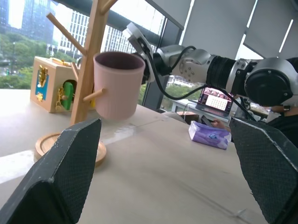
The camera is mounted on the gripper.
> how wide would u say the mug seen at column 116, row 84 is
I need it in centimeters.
7.1 cm wide.
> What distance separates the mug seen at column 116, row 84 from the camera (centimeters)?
Approximately 26.5 cm.
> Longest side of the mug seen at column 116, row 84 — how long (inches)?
Maybe 4.4 in.
